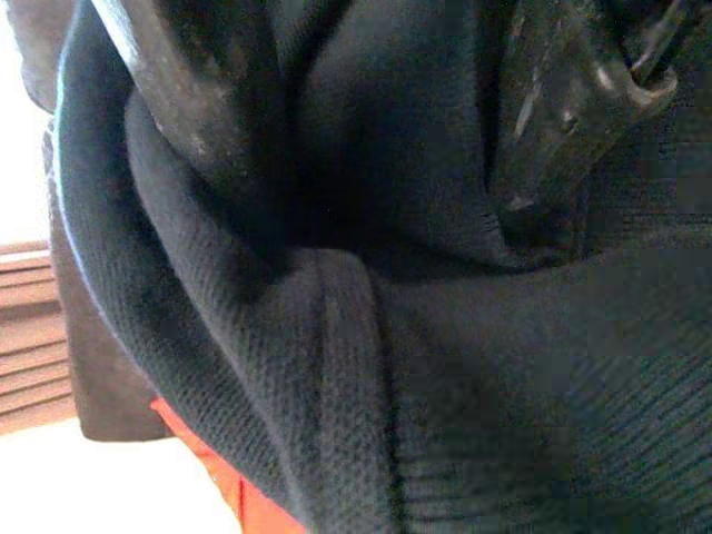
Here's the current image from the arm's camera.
Q: For the point at <629, 210> and the point at <531, 376>, which is farther from the camera?
A: the point at <629, 210>
Q: For the point at <631, 282> and the point at <448, 194>, which is farther from the camera?
A: the point at <448, 194>
Q: The point at <310, 20> and the point at <127, 177>: distance?
A: 4.7 cm
Q: Tell me if the point at <412, 142> is nearer to the camera than 4 cm. (Y/N)
A: N
Q: Does the point at <310, 20> fall at a range of less than 4 cm from the camera? (Y/N)
A: N
Q: Work out how far the point at <127, 177> is from the camera's viewpoint.
A: 7.3 cm
